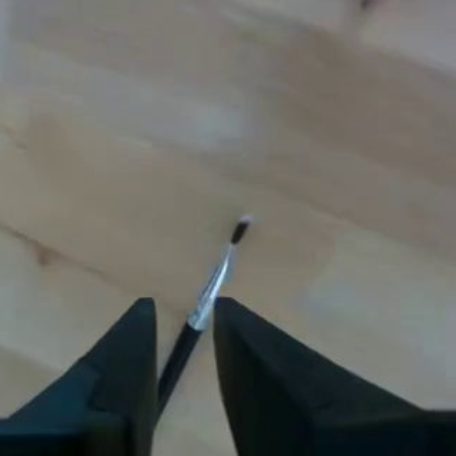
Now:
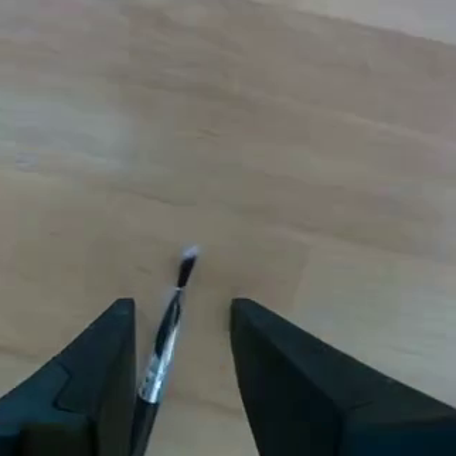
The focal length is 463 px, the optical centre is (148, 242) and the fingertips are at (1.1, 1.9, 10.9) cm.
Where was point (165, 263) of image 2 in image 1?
[226, 225]
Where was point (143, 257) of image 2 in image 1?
[211, 217]
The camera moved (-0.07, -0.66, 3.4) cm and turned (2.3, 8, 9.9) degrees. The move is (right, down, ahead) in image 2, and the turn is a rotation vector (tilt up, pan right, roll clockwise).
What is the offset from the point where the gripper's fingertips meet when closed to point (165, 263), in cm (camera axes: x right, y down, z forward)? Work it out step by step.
Same point in image 1: (226, 225)
Lens distortion: small
Without the rotation = (226, 225) rotated by (-2.3, -8, -9.9) degrees = (158, 236)
Disparity in y = 236 − 263 = -27 px
Pixels from centre = 236 − 242 = -6 px
Depth = (focal length × move down − pixels from centre × move ahead) / disparity = (463 × (-0.66) − (-6) × 3.4) / (-27) = (-305.58 − (-20.4)) / (-27) = -285.18 / (-27) = 10.6 cm
Right of the camera = (x − centre x) × depth / focal length = (165 − 148) × 10.6 / 463 = 0.4 cm
Down from the camera = (y − centre y) × depth / focal length = (263 − 242) × 10.6 / 463 = 0.5 cm
From the fingertips = (right, down, depth) − fingertips = (0.4, 0.5, 10.6) − (1.1, 1.9, 10.9) = (-0.7, -1.4, -0.3) cm
Is that point where the fingertips would close? maybe
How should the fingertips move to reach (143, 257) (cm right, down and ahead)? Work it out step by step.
Same point in image 1: (211, 217)
Lens distortion: small
Without the rotation = (211, 217) rotated by (-2.3, -8, -9.9) degrees = (143, 231)
Disparity in y = 231 − 257 = -26 px
Pixels from centre = 231 − 242 = -11 px
Depth = (focal length × move down − pixels from centre × move ahead) / disparity = (463 × (-0.66) − (-11) × 3.4) / (-26) = (-305.58 − (-37.4)) / (-26) = -268.18 / (-26) = 10.3 cm
Right of the camera = (x − centre x) × depth / focal length = (143 − 148) × 10.3 / 463 = -0.1 cm
Down from the camera = (y − centre y) × depth / focal length = (257 − 242) × 10.3 / 463 = 0.3 cm
From the fingertips = (right, down, depth) − fingertips = (-0.1, 0.3, 10.3) − (1.1, 1.9, 10.9) = (-1.2, -1.6, -0.6) cm
Is that point where the fingertips would close? maybe
